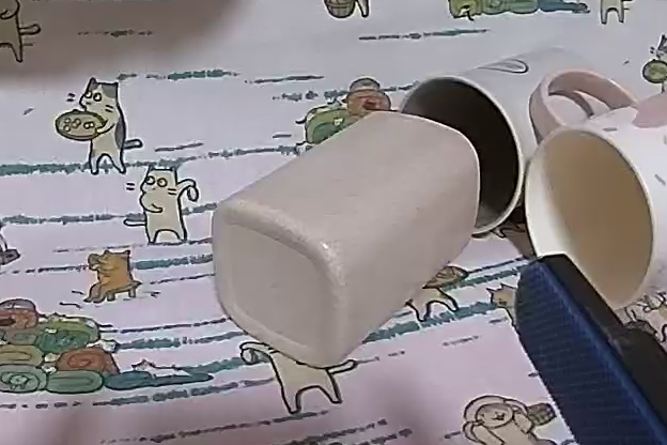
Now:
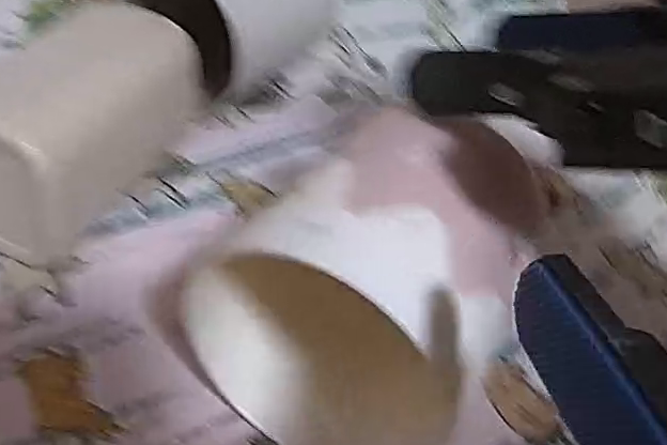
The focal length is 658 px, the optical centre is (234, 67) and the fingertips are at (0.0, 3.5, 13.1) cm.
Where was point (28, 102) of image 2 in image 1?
[324, 202]
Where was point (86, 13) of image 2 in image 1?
[365, 122]
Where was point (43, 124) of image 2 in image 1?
[339, 224]
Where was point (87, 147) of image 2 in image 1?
[379, 249]
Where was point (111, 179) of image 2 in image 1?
[395, 286]
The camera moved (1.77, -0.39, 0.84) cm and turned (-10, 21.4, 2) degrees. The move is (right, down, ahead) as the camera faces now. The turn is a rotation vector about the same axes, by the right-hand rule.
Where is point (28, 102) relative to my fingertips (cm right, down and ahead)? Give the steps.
Match in image 1: (324, 202)
Lens distortion: too large to triangulate
Depth ≈ 21.9 cm
Right of the camera ≈ -7.1 cm
Down from the camera ≈ 1.2 cm
From the fingertips = (right, down, depth) - fingertips = (-7.1, 1.2, 21.9) - (0.0, 3.5, 13.1) = (-7.1, -2.3, 8.8) cm
Would the fingertips close on that exact spot? no
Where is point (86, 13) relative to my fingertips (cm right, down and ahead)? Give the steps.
Match in image 1: (365, 122)
Lens distortion: too large to triangulate
Depth ≈ 28.1 cm
Right of the camera ≈ -6.5 cm
Down from the camera ≈ -2.3 cm
From the fingertips = (right, down, depth) - fingertips = (-6.5, -2.3, 28.1) - (0.0, 3.5, 13.1) = (-6.5, -5.8, 15.0) cm
Would the fingertips close on that exact spot? no
